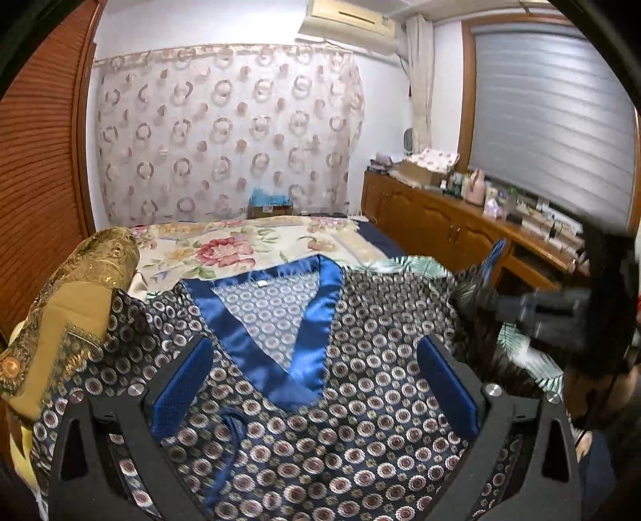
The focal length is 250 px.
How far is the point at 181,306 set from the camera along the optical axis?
26.9cm

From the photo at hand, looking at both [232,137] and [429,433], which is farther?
[232,137]

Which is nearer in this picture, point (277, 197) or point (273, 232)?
point (273, 232)

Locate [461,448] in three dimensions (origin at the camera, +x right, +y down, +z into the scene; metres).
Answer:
(0.137, 0.167, 0.152)

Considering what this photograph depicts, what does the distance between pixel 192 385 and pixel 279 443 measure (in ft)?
0.417

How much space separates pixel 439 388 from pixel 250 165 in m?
2.015

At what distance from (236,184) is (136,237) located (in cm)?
101.9

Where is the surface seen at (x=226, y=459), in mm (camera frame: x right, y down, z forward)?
(-68, 149, 141)

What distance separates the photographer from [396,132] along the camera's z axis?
2.005 metres

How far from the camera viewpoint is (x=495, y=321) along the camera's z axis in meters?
0.193

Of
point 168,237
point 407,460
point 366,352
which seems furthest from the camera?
point 168,237

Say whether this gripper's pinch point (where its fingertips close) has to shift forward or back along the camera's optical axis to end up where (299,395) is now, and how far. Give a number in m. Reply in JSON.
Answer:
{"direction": "forward", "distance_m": 0.077}

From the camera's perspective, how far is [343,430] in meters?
0.178

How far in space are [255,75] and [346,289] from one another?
193.4cm

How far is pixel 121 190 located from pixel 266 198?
1265mm

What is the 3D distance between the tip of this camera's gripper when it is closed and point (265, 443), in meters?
0.117

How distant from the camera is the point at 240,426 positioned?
0.170 metres

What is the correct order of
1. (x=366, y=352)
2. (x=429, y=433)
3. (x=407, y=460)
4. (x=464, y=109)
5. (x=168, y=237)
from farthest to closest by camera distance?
1. (x=464, y=109)
2. (x=168, y=237)
3. (x=366, y=352)
4. (x=429, y=433)
5. (x=407, y=460)

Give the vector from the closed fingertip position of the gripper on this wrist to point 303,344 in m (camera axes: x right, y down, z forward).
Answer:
(-0.011, 0.050, 0.134)

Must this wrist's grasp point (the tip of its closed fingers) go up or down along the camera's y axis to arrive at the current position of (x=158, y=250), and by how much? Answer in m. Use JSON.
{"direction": "up", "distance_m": 0.115}

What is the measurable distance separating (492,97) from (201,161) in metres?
2.291

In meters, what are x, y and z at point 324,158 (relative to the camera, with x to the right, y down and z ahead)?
(0.089, -0.923, 1.956)

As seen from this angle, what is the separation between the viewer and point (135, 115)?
4.095ft

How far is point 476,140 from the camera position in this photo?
4.610 feet

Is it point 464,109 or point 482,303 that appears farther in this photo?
point 464,109

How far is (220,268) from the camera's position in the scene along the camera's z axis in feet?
3.058

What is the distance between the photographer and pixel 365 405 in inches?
7.97
